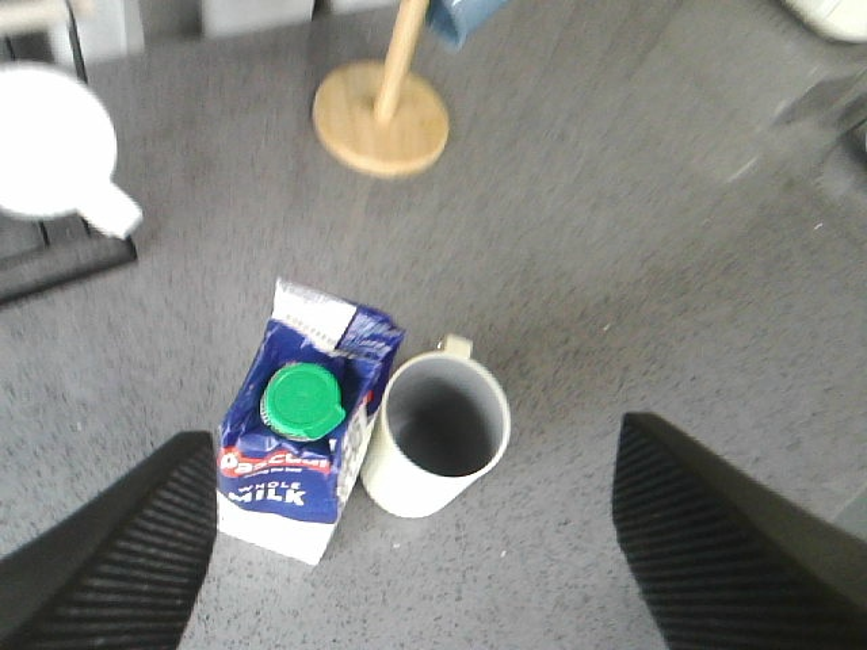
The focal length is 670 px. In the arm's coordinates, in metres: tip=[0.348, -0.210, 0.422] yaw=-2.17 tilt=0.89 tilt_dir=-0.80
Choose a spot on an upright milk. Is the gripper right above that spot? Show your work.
Upright milk: pixel (306, 435)
Where the gripper would land: (271, 619)
Gap right in the image ≈ -0.008 m (measured parallel to the ground, though from here the point appears right of the landing spot)
Gap up in the image ≈ 0.060 m
Image right, in the arm's axes = (cos(yaw), sin(yaw)) = (cos(-2.17), sin(-2.17)) = (-0.564, -0.826)
Image up, in the arm's axes = (-sin(yaw), cos(yaw)) = (0.826, -0.564)
Move = gap right × image right + gap up × image up = -0.008 × (-0.564, -0.826) + 0.060 × (0.826, -0.564) = (0.054, -0.027) m
Target = tip + move = (0.348, -0.210) + (0.054, -0.027) = (0.402, -0.237) m
Length of the move = √(0.054² + (-0.027)²) = 0.060 m
Lined up (within 0.02 m)? 0.060 ≥ 0.02, so no
